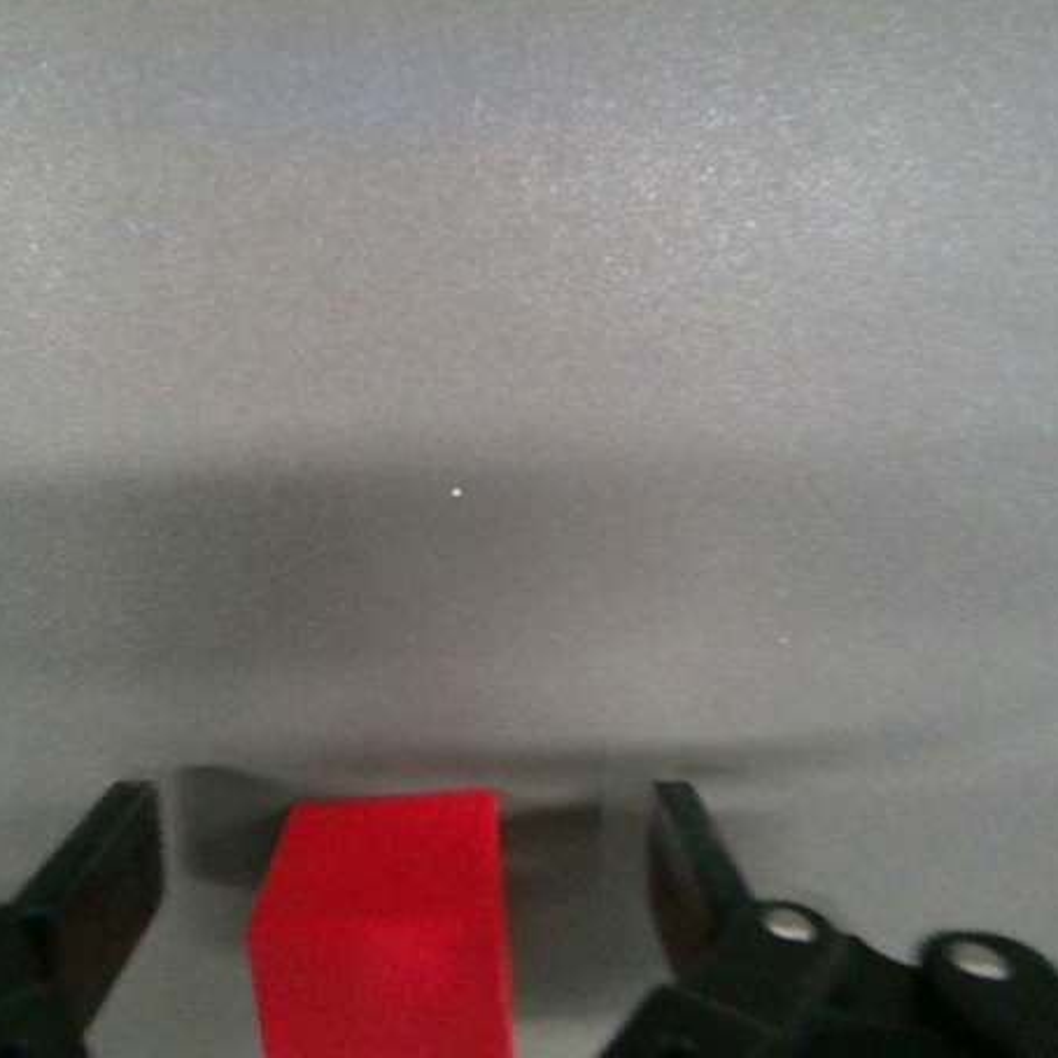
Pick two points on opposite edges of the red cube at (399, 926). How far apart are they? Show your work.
Real span: about 3.5 cm
Edge pixels: (247, 934), (506, 922)
Apparent span = sqrt((506 - 247)^2 + (934 - 922)^2) = 259 px
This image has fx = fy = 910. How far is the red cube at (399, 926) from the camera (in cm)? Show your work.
Distance = focal length * real span / apparent span = 910 * 3.5 / 259 = 12.3 cm
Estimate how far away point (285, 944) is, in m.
0.120
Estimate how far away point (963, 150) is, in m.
0.136
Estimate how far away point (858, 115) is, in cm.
13.5
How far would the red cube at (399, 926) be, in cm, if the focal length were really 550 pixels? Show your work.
Distance = focal length * real span / apparent span = 550 * 3.5 / 259 = 7.4 cm
